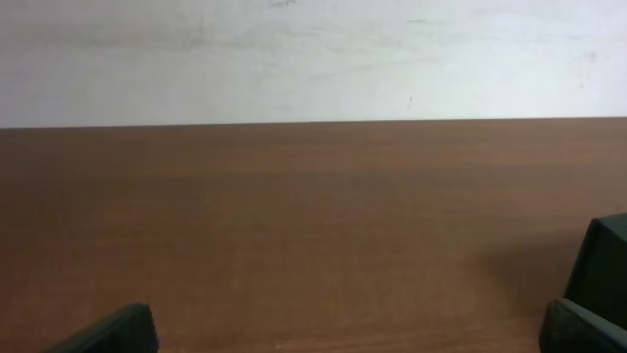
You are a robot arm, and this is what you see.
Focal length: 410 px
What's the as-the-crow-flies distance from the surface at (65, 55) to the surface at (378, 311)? about 0.541 m
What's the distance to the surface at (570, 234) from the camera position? about 0.372 m
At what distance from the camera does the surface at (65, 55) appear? about 0.582 m
